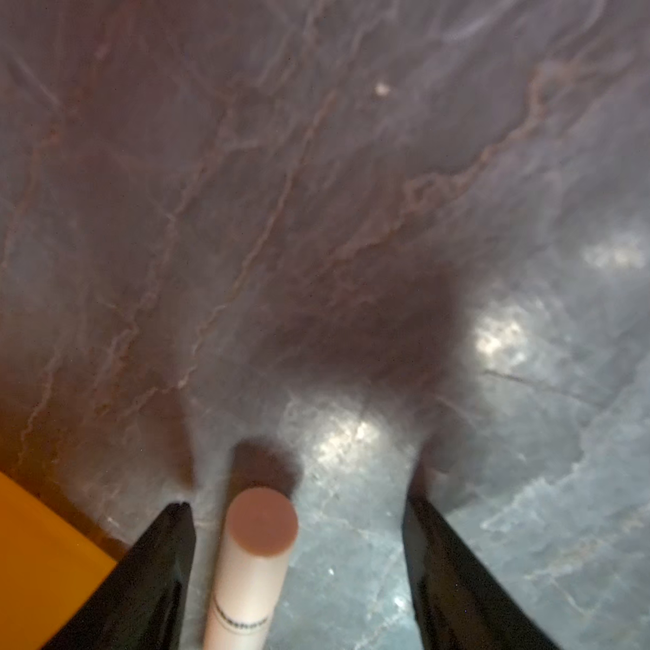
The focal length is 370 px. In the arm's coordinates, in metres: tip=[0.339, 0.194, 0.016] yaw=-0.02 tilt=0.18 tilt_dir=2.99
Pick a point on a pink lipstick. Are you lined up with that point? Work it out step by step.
Pink lipstick: pixel (257, 552)
Spot straight below the gripper: (296, 525)
Gap right in the image ~ -0.007 m
Gap up in the image ~ 0.004 m
Image right, in the arm's axes = (cos(yaw), sin(yaw)) = (cos(-0.02), sin(-0.02)) = (1.000, -0.020)
Image up, in the arm's axes = (-sin(yaw), cos(yaw)) = (0.020, 1.000)
Move = gap right * image right + gap up * image up = -0.007 * (1.000, -0.020) + 0.004 * (0.020, 1.000) = (-0.007, 0.004) m
Target = tip + move = (0.339, 0.194) + (-0.007, 0.004) = (0.332, 0.198) m
Length of the move = sqrt((-0.007)**2 + 0.004**2) = 0.008 m
Lined up (within 0.02 m)? 0.008 < 0.02, so yes
